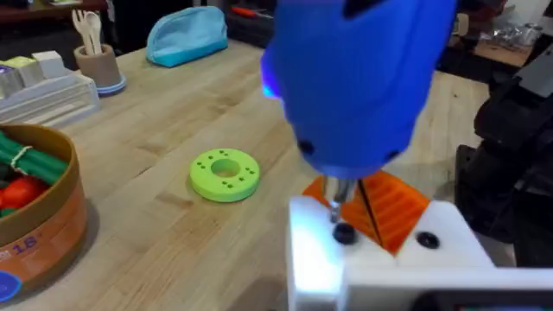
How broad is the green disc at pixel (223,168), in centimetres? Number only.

8.5

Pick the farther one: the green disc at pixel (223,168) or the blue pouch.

blue pouch

